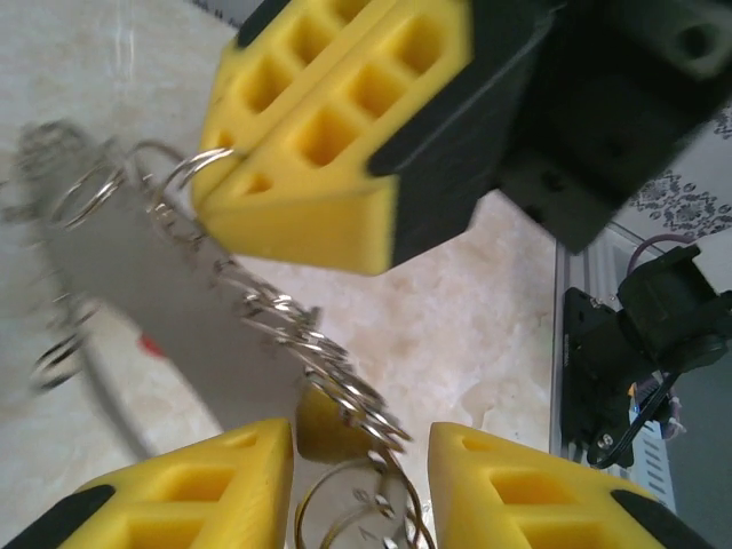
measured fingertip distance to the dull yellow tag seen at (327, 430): 8 mm.
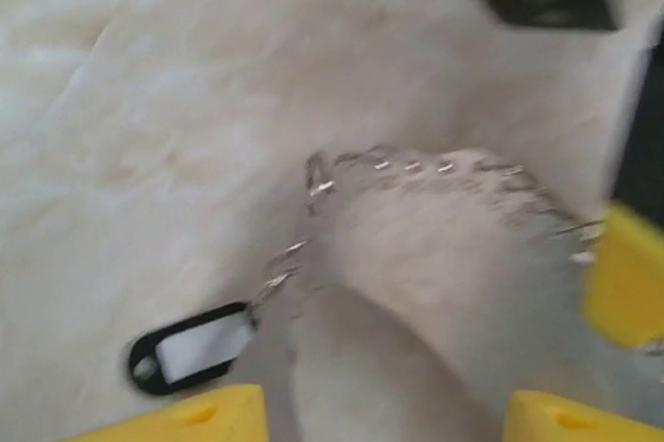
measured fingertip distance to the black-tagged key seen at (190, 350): 131 mm.
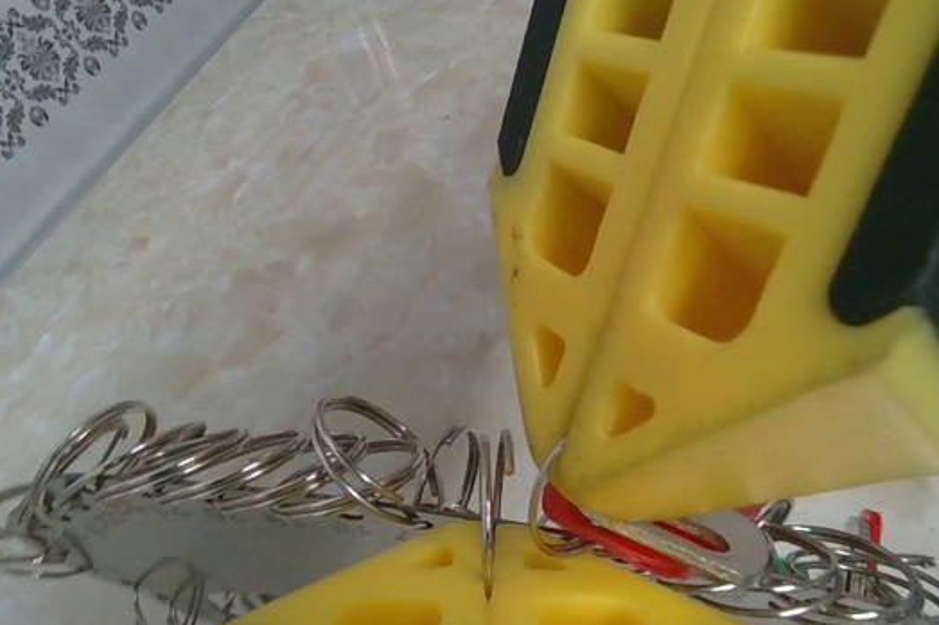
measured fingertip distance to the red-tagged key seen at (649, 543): 22 mm.
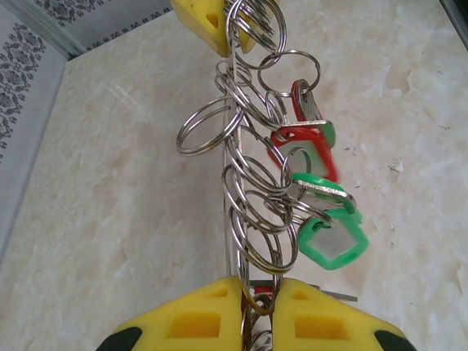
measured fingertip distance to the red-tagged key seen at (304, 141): 54 mm.
